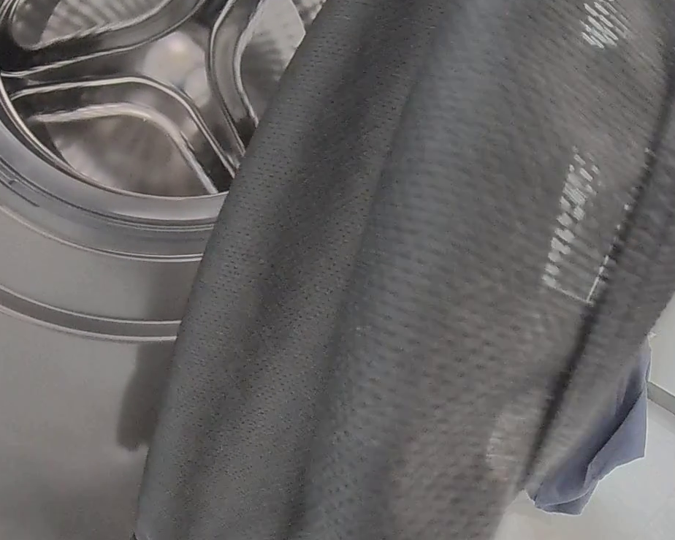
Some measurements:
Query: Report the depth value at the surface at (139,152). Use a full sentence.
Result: The surface at (139,152) sits 46.0 centimeters from the camera.
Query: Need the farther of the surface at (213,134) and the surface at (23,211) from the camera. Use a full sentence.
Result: For the surface at (213,134) versus the surface at (23,211), the deeper object is the surface at (213,134).
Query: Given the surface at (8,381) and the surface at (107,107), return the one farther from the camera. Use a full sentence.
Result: Comparing the surface at (107,107) and the surface at (8,381), the more distant object is the surface at (107,107).
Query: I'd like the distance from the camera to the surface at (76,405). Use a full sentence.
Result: The depth at the surface at (76,405) is 22.4 centimeters.
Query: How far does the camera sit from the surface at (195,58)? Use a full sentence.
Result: Measured from the camera, the surface at (195,58) is 44.9 centimeters away.
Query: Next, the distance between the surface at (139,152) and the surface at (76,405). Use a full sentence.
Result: Going straight from the surface at (139,152) to the surface at (76,405) covers 34.7 centimeters.
